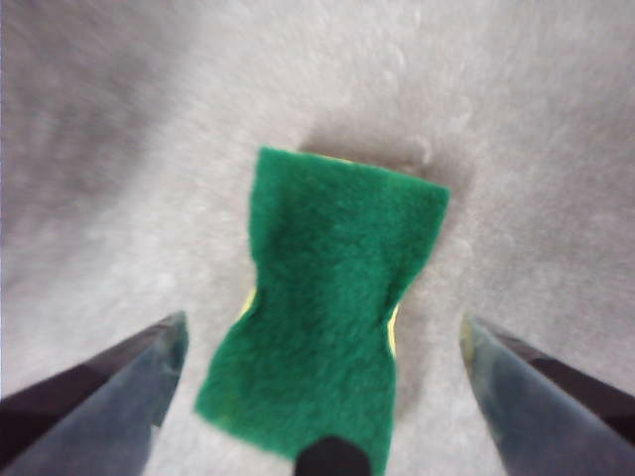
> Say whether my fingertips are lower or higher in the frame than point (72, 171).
lower
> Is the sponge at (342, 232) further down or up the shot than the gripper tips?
up
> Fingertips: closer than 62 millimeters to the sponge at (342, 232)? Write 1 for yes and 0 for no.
1
